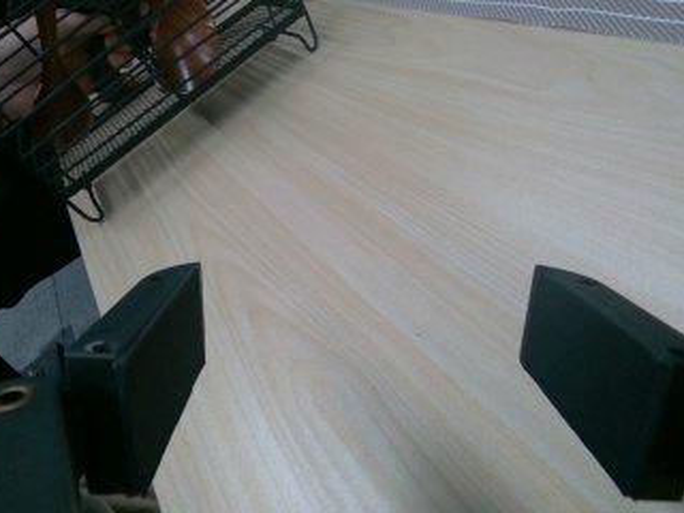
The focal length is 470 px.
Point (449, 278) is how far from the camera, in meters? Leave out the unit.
0.171

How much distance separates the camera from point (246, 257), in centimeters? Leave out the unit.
22.4

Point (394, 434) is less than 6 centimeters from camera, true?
no

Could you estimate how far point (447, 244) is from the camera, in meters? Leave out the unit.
0.181

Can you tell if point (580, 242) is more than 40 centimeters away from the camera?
no

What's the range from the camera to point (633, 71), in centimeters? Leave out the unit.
19.6

